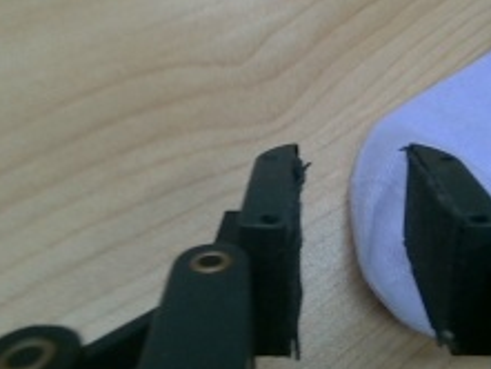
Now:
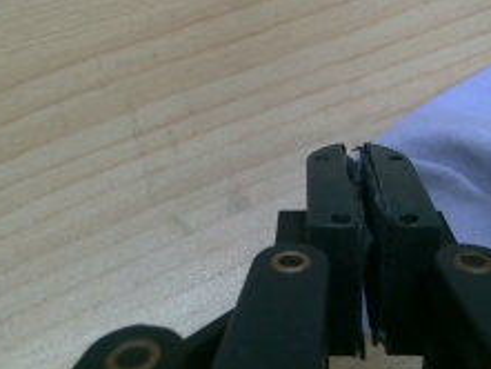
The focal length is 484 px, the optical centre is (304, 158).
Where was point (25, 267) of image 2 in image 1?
out of view
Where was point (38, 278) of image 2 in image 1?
out of view
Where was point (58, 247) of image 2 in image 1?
out of view
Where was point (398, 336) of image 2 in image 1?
on the gripper
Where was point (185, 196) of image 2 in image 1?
out of view
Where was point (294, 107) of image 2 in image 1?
out of view
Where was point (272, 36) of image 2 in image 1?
out of view
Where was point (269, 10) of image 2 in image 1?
out of view
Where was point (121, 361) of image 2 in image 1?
on the gripper
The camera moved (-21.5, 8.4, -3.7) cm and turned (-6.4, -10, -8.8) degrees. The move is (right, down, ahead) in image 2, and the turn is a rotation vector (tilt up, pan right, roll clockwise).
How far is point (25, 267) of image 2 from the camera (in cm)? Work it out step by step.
Same point in image 1: out of view, so can't triangulate
Estimated depth ≈ 12.1 cm
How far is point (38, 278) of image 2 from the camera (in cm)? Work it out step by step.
Same point in image 1: out of view, so can't triangulate
Estimated depth ≈ 12.0 cm
